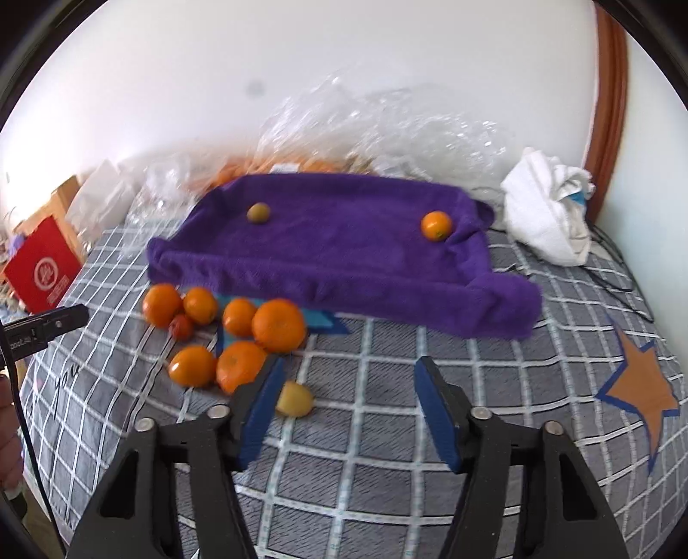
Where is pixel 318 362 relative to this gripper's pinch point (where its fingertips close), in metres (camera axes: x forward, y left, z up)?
(0.060, 0.024, -0.015)

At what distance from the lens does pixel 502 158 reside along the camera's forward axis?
35.3cm

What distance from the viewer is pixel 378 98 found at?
1.186 feet

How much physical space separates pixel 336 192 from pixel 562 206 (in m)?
0.303

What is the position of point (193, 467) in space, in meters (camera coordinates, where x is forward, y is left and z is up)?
(0.048, 0.040, -0.045)

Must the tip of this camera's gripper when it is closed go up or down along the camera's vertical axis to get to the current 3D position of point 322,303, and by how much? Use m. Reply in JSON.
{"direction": "up", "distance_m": 0.028}

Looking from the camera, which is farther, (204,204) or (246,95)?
(246,95)

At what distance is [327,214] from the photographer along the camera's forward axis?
12.86 inches

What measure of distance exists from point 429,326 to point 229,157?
0.440 m

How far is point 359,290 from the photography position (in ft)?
0.673

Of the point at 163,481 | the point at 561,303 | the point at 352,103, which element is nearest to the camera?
the point at 163,481

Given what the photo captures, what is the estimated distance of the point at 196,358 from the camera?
0.541 feet

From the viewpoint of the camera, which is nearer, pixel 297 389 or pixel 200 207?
pixel 297 389

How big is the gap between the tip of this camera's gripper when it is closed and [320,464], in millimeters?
70

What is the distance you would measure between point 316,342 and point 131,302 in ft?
0.760

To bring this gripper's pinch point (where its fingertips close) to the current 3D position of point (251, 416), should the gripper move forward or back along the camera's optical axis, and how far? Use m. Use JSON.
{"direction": "back", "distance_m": 0.056}

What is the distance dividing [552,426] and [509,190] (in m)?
0.359

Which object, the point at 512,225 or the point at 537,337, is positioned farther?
the point at 512,225

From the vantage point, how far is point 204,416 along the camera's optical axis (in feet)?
0.228

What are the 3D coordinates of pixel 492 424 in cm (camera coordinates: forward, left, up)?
(6.6, -4.5, -4.1)

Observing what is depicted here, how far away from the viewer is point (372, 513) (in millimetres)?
112

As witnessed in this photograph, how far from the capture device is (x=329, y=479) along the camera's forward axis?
12.9 cm

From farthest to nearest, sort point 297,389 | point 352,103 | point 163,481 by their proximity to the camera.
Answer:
1. point 352,103
2. point 297,389
3. point 163,481

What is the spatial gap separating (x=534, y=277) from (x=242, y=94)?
567 mm

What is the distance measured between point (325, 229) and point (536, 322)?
0.247 m

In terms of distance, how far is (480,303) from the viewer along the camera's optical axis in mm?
185

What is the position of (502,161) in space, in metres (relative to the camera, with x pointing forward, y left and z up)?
(0.357, -0.263, 0.225)
